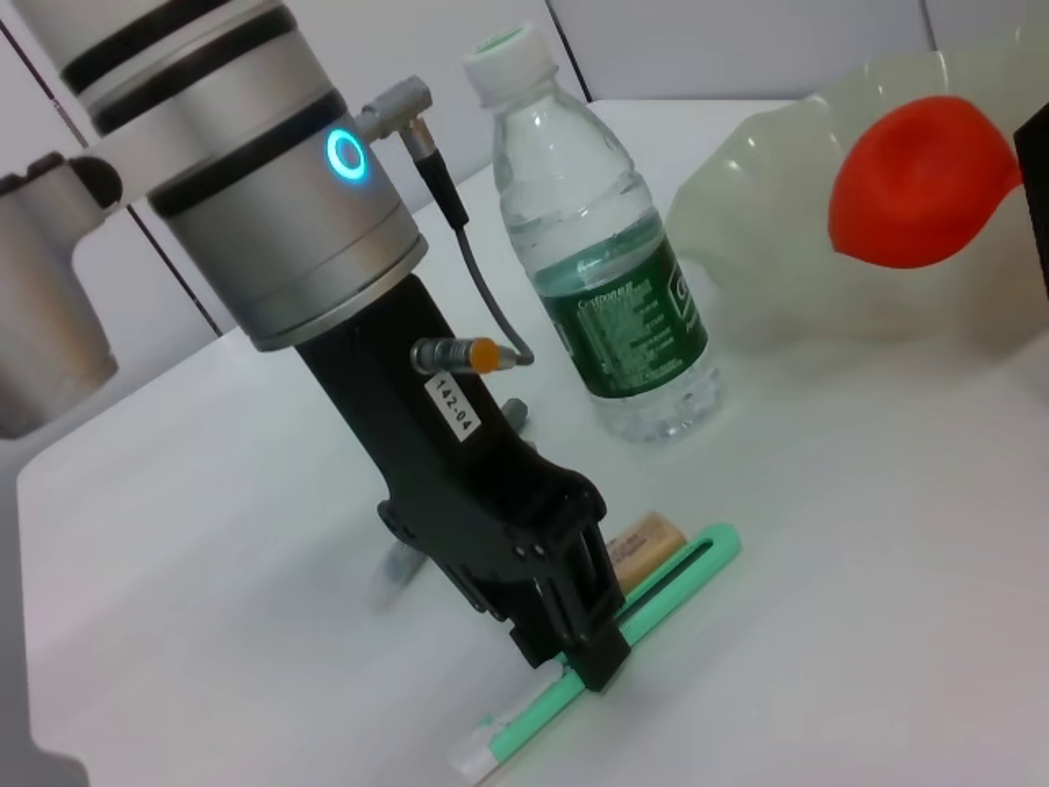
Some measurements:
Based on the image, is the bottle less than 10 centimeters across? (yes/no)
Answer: Yes.
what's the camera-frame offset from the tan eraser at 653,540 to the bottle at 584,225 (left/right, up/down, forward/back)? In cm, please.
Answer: Left by 2.4 centimeters, up by 12.0 centimeters, forward by 2.4 centimeters.
